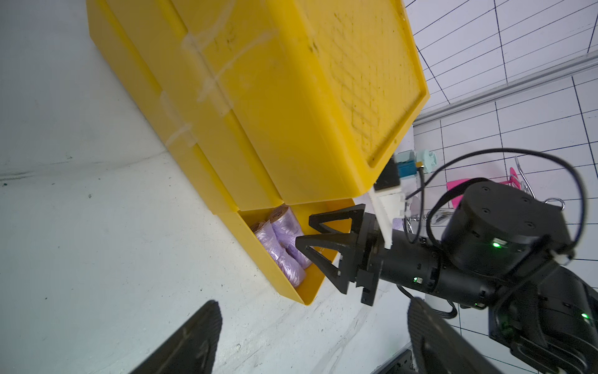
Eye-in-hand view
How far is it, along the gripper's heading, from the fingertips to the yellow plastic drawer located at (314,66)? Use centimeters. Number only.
4.8
